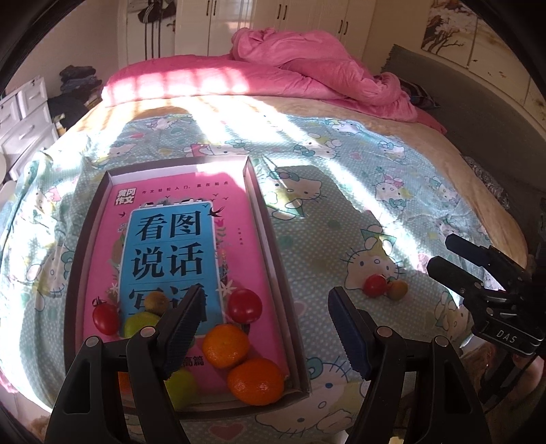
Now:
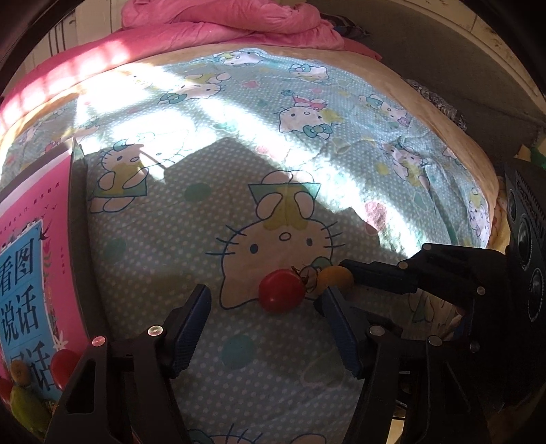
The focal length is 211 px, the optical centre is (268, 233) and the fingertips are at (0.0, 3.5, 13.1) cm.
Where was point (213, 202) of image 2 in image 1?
[343, 233]
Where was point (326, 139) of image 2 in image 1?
[401, 210]
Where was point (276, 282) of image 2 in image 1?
[374, 279]
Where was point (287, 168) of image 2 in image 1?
[380, 225]
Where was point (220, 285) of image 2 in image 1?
[345, 276]
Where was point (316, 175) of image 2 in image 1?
[395, 232]
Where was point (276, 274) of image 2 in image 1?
[375, 275]
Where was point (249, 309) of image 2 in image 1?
[357, 293]
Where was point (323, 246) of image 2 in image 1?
[394, 271]
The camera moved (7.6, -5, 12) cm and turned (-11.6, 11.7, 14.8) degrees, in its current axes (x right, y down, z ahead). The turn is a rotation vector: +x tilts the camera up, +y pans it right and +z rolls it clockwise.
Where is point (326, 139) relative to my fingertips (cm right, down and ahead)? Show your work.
Match in image 1: (401, 210)
Lens distortion: too large to triangulate
Depth by eye: about 21.9 cm
Right of the camera: about 6.6 cm
Down from the camera: about -10.8 cm
From the fingertips = (right, down, depth) - fingertips = (6.6, -10.8, 21.9) - (0.0, 3.5, 13.1) = (6.6, -14.3, 8.8) cm
Is that point where the fingertips would close? no
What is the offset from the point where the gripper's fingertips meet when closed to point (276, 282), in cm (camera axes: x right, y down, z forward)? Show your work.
Match in image 1: (374, 279)
Lens distortion: large, but it has little effect on this depth
Without the rotation = (374, 279) rotated by (11.6, -11.7, -14.8) degrees = (326, 213)
Shift in y = 213 - 282 = -69 px
Pixels from centre = 213 - 233 = -20 px
Depth = (focal length * move down - pixels from centre * move ahead) / shift = (211 * (-5) - (-20) * 12) / (-69) = (-1055 - (-240)) / (-69) = -815 / (-69) = 11.8 cm
Right of the camera = (x - centre x) * depth / focal length = (276 - 268) * 11.8 / 211 = 0.4 cm
Down from the camera = (y - centre y) * depth / focal length = (282 - 233) * 11.8 / 211 = 2.7 cm
From the fingertips = (right, down, depth) - fingertips = (0.4, 2.7, 11.8) - (0.0, 3.5, 13.1) = (0.4, -0.8, -1.3) cm
Is that point where the fingertips would close? yes
